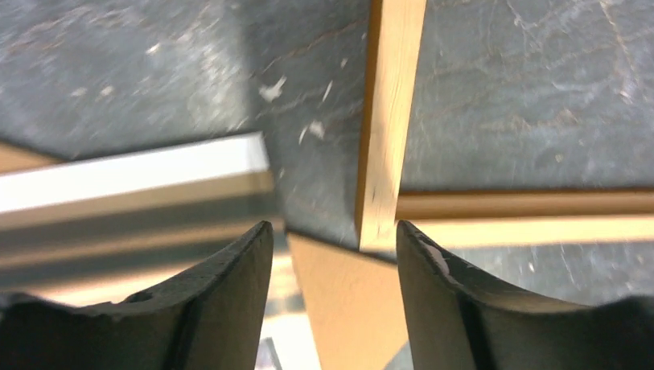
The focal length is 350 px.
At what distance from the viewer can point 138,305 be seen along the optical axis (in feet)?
0.215

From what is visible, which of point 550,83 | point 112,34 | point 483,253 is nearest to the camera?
point 112,34

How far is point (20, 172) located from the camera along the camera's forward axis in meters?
0.152

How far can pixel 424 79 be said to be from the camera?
0.479 feet

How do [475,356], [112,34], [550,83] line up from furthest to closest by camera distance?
[550,83], [112,34], [475,356]

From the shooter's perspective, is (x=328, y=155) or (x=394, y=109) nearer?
(x=394, y=109)

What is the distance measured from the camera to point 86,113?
0.471ft

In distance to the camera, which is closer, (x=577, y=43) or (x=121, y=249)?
(x=577, y=43)

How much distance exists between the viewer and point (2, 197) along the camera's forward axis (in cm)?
15.6

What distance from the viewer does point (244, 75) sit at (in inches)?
5.53

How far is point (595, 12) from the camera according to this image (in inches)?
5.38

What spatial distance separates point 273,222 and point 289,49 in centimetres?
8.1

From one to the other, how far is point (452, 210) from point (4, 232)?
8.33 inches

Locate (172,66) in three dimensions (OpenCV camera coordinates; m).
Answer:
(-0.060, -0.046, 0.137)

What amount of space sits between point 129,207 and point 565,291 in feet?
0.858

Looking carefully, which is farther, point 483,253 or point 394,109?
point 483,253

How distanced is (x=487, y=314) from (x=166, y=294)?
2.55 inches

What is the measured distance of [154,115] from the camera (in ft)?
0.479

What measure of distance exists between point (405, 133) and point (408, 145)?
0.072ft

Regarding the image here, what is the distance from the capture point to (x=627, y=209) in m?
0.174

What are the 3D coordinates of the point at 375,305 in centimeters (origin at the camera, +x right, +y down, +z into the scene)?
(2.9, 7.3, 20.9)

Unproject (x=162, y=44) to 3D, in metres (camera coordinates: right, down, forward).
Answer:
(-0.062, -0.053, 0.133)

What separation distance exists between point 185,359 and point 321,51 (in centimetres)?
11.5
